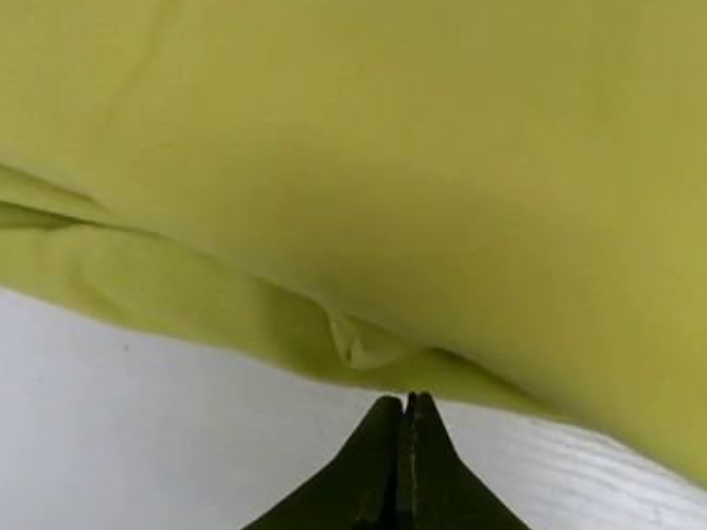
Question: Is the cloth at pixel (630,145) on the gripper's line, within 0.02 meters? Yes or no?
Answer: no

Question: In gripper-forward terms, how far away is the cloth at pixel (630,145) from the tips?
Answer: 5.1 centimeters

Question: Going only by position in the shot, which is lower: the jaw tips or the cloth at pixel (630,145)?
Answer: the jaw tips

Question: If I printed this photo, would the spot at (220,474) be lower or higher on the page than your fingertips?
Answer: lower

